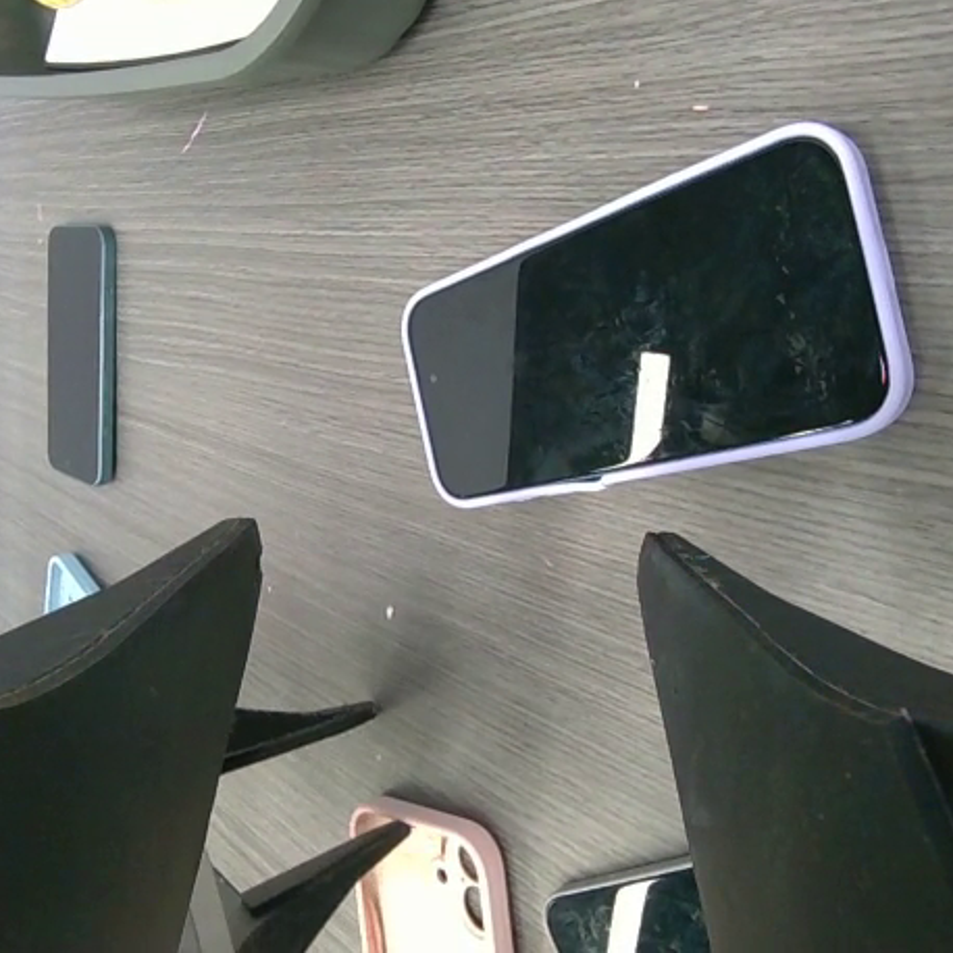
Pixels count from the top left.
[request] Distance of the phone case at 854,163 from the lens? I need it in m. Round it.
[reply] It's about 0.18 metres away.
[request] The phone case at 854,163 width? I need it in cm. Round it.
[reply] roughly 8 centimetres
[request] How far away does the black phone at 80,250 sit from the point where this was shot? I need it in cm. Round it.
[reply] Looks like 45 centimetres.
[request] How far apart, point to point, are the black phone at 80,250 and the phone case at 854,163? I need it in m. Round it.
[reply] It comes to 0.41 metres.
